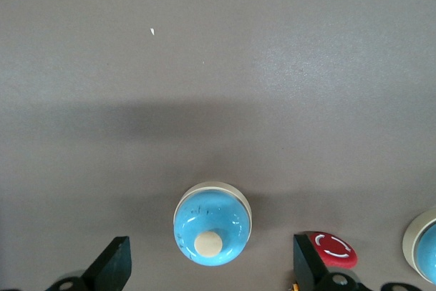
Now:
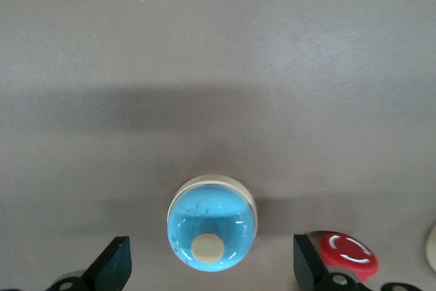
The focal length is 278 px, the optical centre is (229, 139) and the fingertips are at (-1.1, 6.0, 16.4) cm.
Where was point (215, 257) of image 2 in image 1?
[214, 253]
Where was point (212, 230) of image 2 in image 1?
[212, 229]
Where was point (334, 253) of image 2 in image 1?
[319, 249]
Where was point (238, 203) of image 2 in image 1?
[235, 206]
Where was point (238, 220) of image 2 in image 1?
[235, 221]
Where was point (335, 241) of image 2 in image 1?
[320, 239]
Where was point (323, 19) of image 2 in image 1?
[305, 49]
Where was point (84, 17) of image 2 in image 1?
[104, 49]
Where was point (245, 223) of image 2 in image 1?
[241, 223]
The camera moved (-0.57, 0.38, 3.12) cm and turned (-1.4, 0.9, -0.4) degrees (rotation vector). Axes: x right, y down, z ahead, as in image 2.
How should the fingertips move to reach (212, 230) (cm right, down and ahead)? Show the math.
Match in image 1: (212, 229)
Lens distortion: small
Without the rotation = (212, 229) rotated by (1.4, -0.9, 0.4) degrees = (207, 222)
Parallax in y = 222 - 230 = -8 px, too small to triangulate
Depth by eye ≈ 16.9 cm
Right of the camera = (x - centre x) * depth / focal length = (212 - 229) * 16.9 / 278 = -1.0 cm
Down from the camera = (y - centre y) * depth / focal length = (230 - 139) * 16.9 / 278 = 5.5 cm
From the fingertips = (right, down, depth) - fingertips = (-1.0, 5.5, 16.9) - (-1.1, 6.0, 16.4) = (0.1, -0.5, 0.5) cm
Between the fingers? maybe
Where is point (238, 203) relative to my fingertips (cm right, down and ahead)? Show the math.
Match in image 1: (235, 206)
Lens distortion: small
Without the rotation = (235, 206) rotated by (1.4, -0.9, 0.4) degrees = (230, 199)
Parallax in x = 230 - 238 = -8 px, too small to triangulate
Depth by eye ≈ 17.6 cm
Right of the camera = (x - centre x) * depth / focal length = (238 - 229) * 17.6 / 278 = 0.6 cm
Down from the camera = (y - centre y) * depth / focal length = (203 - 139) * 17.6 / 278 = 4.1 cm
From the fingertips = (right, down, depth) - fingertips = (0.6, 4.1, 17.6) - (-1.1, 6.0, 16.4) = (1.7, -1.9, 1.2) cm
Between the fingers? maybe
